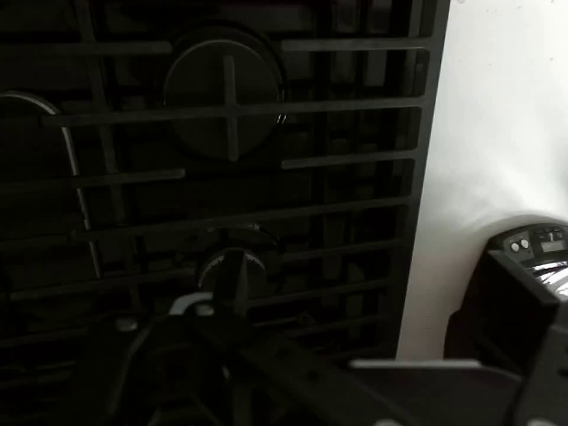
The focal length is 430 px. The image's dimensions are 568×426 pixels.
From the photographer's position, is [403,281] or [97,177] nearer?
[97,177]

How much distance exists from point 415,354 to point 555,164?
0.311m

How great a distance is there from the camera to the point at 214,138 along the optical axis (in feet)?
1.321

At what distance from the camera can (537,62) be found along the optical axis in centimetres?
46.4

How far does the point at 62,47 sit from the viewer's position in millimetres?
314

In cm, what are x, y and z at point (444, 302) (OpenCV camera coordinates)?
(21.7, 12.1, 58.8)

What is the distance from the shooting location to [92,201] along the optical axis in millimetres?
415

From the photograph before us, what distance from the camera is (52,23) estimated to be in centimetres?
34.5

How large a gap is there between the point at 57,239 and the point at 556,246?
566 millimetres

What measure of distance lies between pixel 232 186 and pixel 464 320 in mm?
372

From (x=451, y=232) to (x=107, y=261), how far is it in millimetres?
397

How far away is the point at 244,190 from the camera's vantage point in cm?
45.3

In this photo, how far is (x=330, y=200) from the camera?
1.575ft

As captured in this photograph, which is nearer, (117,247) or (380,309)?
(117,247)

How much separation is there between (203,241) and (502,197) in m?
0.363

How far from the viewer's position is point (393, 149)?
0.442 m

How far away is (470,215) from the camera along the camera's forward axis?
1.747 feet

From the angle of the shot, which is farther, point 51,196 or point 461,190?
point 461,190

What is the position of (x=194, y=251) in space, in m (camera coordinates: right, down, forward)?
(-0.097, 0.042, 0.470)

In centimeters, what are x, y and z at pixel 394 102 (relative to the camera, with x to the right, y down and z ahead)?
(10.5, -10.6, 41.4)

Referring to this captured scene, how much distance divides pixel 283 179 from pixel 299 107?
0.311 feet
